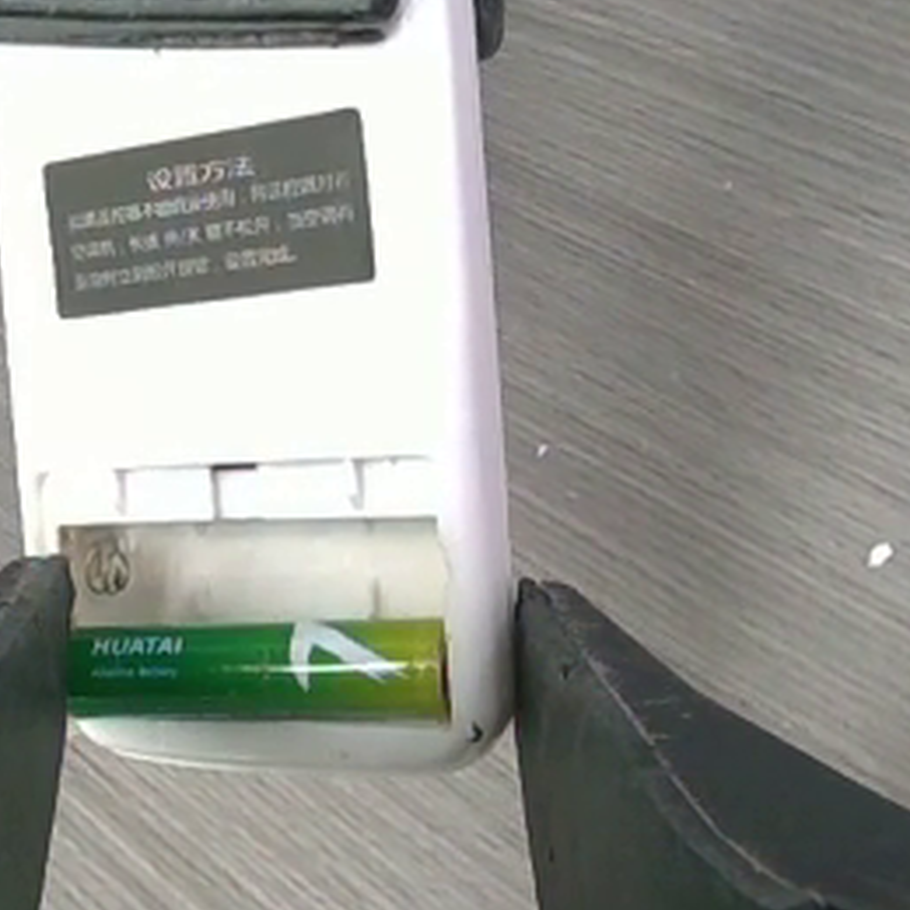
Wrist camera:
From the image, the width of the black label located at <253, 211> is estimated at 16mm.
The green battery located at <246, 670> lies at a distance from the black label located at <253, 211> of about 46mm.
